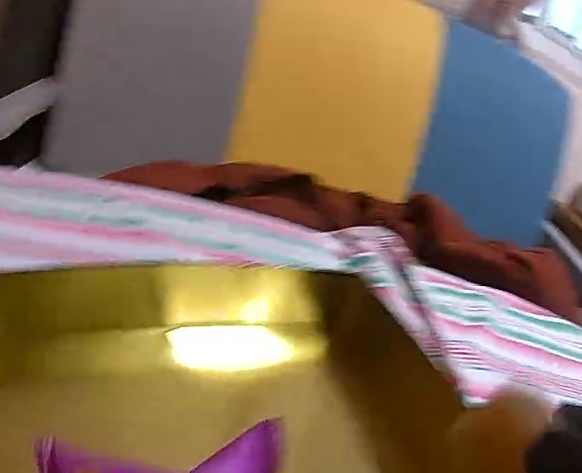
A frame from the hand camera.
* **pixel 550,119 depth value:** 108 centimetres
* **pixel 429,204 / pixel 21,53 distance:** 91 centimetres
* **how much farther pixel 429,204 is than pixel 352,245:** 36 centimetres
